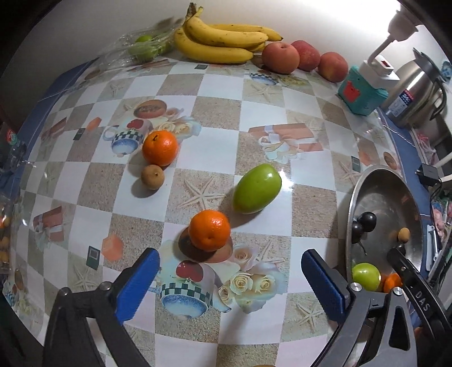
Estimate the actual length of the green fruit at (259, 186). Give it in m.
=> 0.053 meters.
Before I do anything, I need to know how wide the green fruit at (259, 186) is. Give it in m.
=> 0.034 meters.
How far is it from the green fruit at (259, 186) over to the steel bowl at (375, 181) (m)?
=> 0.197 meters.
